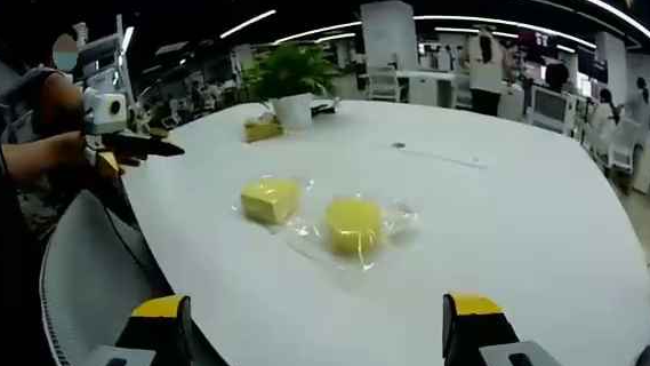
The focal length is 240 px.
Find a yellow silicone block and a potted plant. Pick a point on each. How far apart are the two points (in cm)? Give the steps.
Yellow silicone block: pixel (353, 219), depth: about 31.3 cm
Potted plant: pixel (293, 73), depth: about 76.4 cm
Difference in the image plane: about 46.4 cm
Depth difference = 76.4 - 31.3 = 45.1 cm
Distance = sqrt(difference in the image plane^2 + depth difference^2) = sqrt(46.4^2 + 45.1^2) = 64.7 cm
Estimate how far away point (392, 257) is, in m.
0.287
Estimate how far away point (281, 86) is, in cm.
78.9
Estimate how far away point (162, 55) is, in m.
4.095
